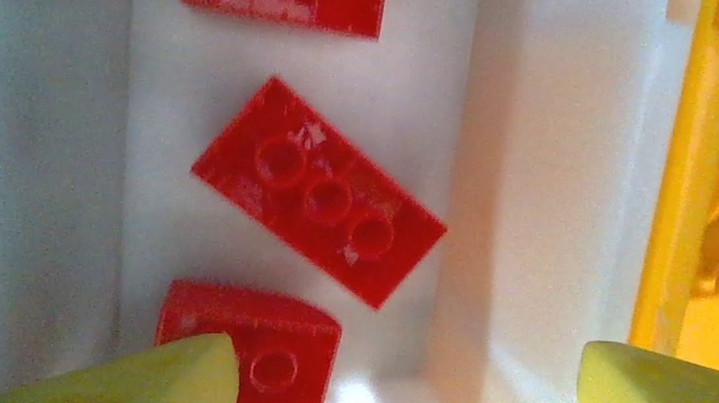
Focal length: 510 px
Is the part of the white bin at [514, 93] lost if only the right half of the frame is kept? No.
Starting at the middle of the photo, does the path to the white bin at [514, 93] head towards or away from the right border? Towards.
